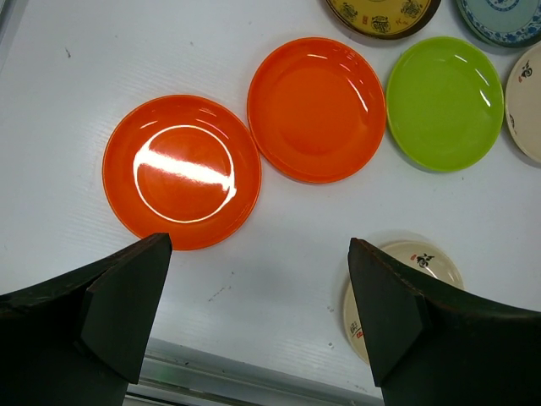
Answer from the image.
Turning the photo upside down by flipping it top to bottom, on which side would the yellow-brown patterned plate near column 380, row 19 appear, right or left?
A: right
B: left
A
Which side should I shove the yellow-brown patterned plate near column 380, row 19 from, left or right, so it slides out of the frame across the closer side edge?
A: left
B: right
A
